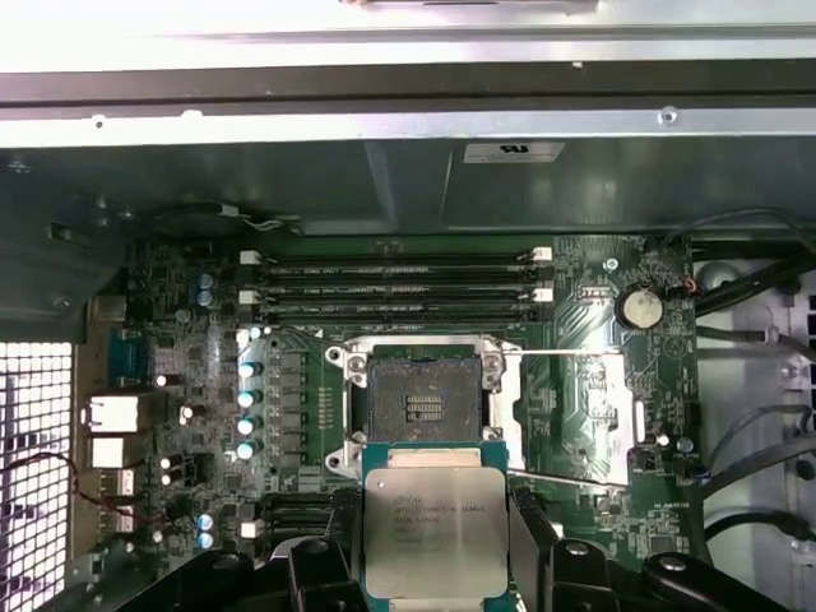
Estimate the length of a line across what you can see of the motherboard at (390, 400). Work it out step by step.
Real size ≈ 28.0 cm
Edges: (162, 402), (696, 398)
Apparent size = sqrt((696 - 162)^2 + (402 - 398)^2) = 534 px
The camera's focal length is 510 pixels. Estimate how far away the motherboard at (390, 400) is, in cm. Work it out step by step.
Depth = focal length * real size / apparent size = 510 * 28.0 / 534 = 26.7 cm
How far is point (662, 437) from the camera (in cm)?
25.0
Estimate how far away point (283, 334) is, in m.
0.268
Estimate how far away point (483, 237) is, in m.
0.267
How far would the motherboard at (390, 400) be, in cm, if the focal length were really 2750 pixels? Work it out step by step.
Depth = focal length * real size / apparent size = 2750 * 28.0 / 534 = 144.2 cm
